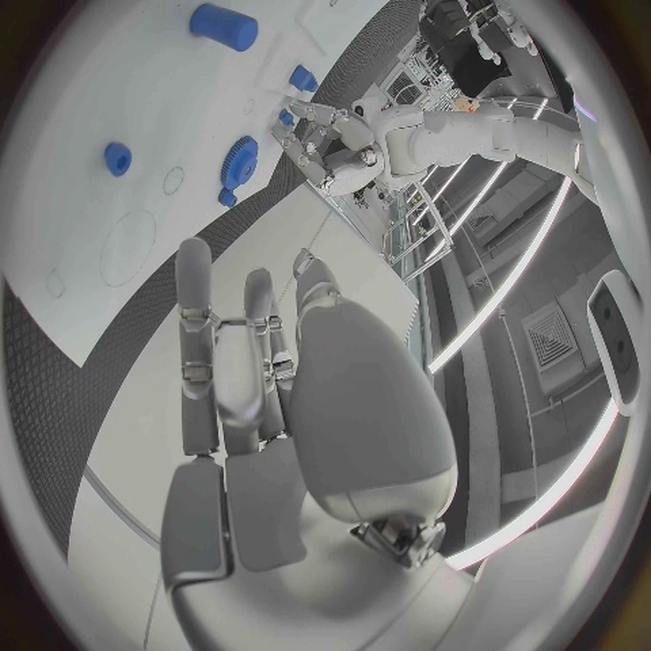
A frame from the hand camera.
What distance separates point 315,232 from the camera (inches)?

Roughly 46.5 inches.

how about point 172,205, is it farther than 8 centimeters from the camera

Yep.

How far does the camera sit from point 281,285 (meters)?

Roughly 1.101 meters.

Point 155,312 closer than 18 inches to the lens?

Yep.

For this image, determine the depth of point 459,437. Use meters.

Roughly 1.669 meters.

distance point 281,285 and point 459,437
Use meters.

Roughly 2.376 meters.

